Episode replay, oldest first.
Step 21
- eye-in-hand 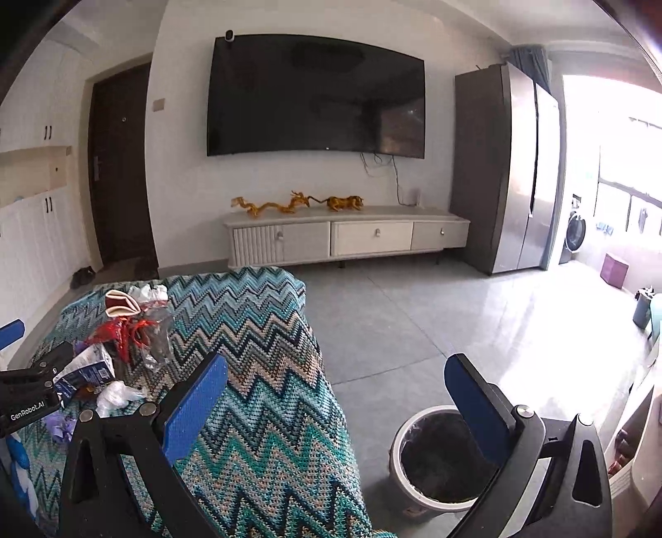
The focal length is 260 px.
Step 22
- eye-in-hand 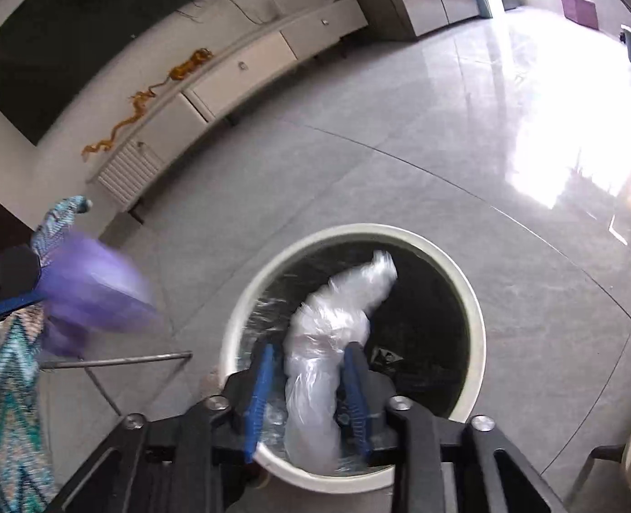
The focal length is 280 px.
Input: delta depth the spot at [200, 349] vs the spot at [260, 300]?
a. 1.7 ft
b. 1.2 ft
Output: b
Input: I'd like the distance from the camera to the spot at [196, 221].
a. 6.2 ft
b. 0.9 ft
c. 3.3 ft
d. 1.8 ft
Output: c
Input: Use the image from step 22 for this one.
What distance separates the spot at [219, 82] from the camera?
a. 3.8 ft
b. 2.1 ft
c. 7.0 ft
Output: a
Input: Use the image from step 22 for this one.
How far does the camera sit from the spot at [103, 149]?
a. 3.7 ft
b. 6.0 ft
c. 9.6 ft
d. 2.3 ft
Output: a
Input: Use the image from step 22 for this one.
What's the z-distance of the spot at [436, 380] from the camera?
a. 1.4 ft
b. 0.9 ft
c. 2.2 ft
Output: b
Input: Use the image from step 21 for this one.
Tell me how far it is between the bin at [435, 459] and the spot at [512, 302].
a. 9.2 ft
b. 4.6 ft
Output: b
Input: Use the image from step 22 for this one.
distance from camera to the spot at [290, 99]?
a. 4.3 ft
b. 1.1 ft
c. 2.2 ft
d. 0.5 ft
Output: a
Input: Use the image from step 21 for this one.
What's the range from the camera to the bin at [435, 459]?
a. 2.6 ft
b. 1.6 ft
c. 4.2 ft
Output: b
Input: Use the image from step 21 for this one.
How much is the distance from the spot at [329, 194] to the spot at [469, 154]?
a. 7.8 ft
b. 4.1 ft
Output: b
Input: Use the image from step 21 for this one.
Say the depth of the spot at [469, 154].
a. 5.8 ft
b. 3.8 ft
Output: a
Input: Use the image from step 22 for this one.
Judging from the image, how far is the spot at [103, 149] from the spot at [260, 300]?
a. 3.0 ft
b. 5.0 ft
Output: b
